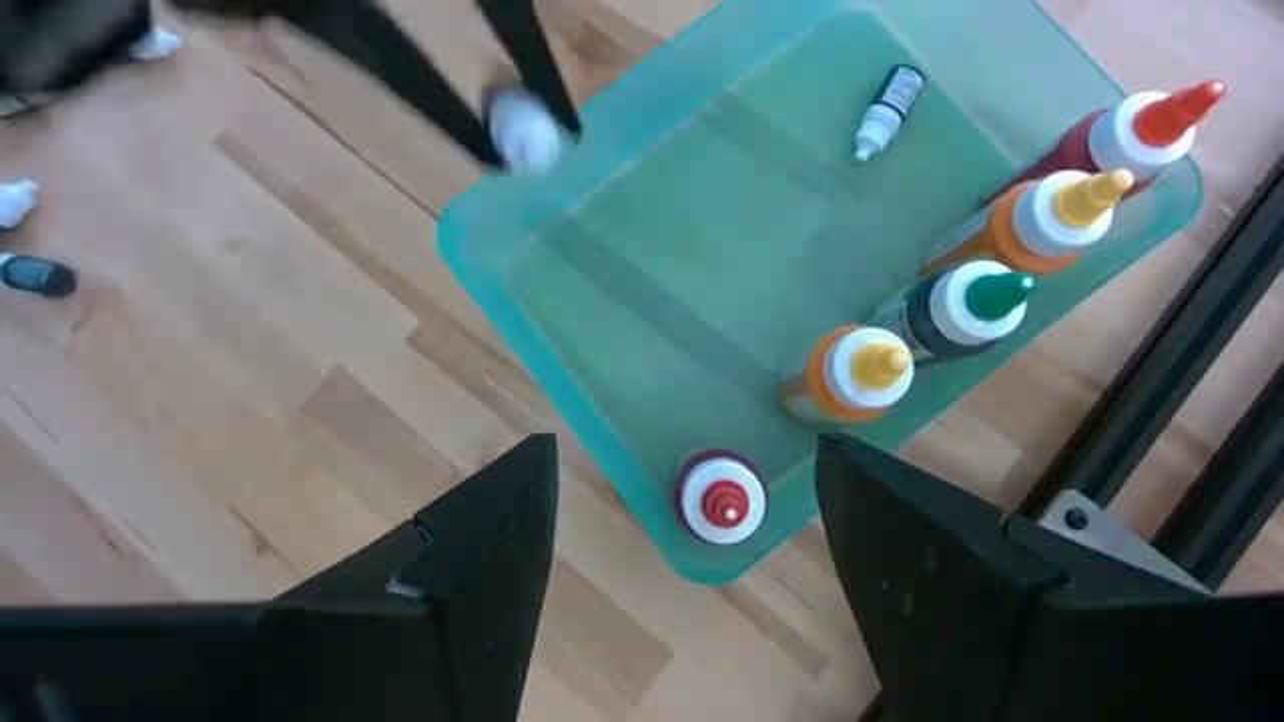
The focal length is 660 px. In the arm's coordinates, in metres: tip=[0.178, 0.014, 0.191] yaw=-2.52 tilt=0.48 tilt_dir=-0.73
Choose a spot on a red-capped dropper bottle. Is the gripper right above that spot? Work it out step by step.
Red-capped dropper bottle: pixel (1134, 137)
Going straight down, the gripper lands at: (709, 442)
Offset right in the picture ≈ 0.148 m
Offset up in the picture ≈ 0.107 m
Picture right, in the arm's axes = (cos(yaw), sin(yaw)) = (cos(-2.52), sin(-2.52)) = (-0.813, -0.582)
Picture up, in the arm's axes = (-sin(yaw), cos(yaw)) = (0.582, -0.813)
Move = offset right * picture right + offset up * picture up = 0.148 * (-0.813, -0.582) + 0.107 * (0.582, -0.813) = (-0.058, -0.173) m
Target = tip + move = (0.178, 0.014) + (-0.058, -0.173) = (0.120, -0.159) m
Distance to move = sqrt((-0.058)^2 + (-0.173)^2) = 0.182 m
Lined up (within 0.02 m)? 0.182 >= 0.02, so no
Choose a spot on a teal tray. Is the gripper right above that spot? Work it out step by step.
Teal tray: pixel (663, 267)
Going straight down, the gripper lands at: (709, 442)
Offset right in the picture ≈ -0.022 m
Offset up in the picture ≈ 0.086 m
Picture right, in the arm's axes = (cos(yaw), sin(yaw)) = (cos(-2.52), sin(-2.52)) = (-0.813, -0.582)
Picture up, in the arm's axes = (-sin(yaw), cos(yaw)) = (0.582, -0.813)
Move = offset right * picture right + offset up * picture up = -0.022 * (-0.813, -0.582) + 0.086 * (0.582, -0.813) = (0.068, -0.057) m
Target = tip + move = (0.178, 0.014) + (0.068, -0.057) = (0.246, -0.043) m
Distance to move = sqrt(0.068^2 + (-0.057)^2) = 0.089 m
Lined up (within 0.02 m)? 0.089 >= 0.02, so no
